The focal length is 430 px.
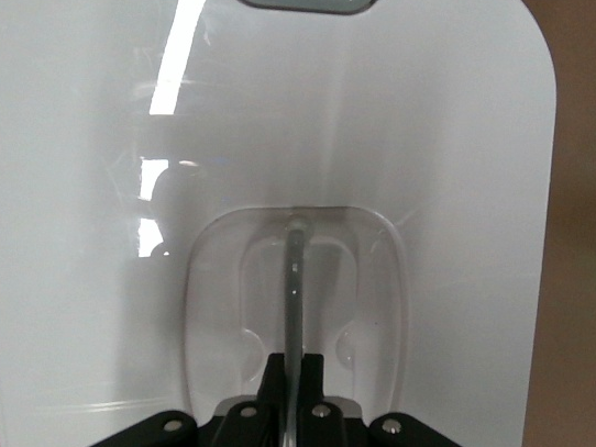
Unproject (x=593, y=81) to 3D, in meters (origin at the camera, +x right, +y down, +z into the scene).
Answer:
(0.367, -0.176, 0.504)

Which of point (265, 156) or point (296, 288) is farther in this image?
point (265, 156)

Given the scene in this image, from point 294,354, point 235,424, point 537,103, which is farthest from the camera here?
point 537,103

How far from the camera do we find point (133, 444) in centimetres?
10.4

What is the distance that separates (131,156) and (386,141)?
0.11 meters

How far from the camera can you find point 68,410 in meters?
0.19

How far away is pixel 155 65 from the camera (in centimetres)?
17.3

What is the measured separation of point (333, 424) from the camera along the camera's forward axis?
112 millimetres

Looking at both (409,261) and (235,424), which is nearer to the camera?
(235,424)

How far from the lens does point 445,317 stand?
0.20 m

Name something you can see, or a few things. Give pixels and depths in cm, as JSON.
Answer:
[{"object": "lid", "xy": [88, 226], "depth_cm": 18.4}]

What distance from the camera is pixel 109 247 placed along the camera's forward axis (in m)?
0.19

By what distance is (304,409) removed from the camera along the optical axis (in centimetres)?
12.1

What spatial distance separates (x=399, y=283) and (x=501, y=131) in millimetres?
83

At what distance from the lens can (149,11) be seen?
0.16 meters

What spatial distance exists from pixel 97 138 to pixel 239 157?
0.189 feet

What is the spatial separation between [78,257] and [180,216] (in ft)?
0.15

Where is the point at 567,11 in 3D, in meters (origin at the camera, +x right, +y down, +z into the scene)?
(0.313, -0.247, 0.471)
